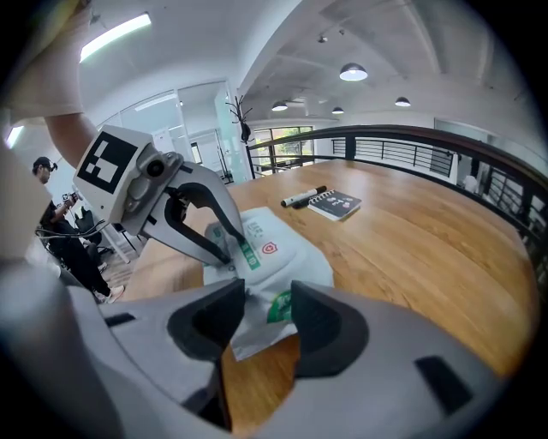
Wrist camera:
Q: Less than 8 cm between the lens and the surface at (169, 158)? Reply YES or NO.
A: NO.
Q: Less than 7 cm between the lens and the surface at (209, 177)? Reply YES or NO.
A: NO.
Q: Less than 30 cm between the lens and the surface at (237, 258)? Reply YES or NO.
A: YES.
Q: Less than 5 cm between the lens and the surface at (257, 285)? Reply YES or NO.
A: NO.
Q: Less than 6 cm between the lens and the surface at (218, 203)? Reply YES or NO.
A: NO.
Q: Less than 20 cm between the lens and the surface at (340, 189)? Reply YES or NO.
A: NO.
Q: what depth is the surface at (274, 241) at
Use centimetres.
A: 14.6 cm.
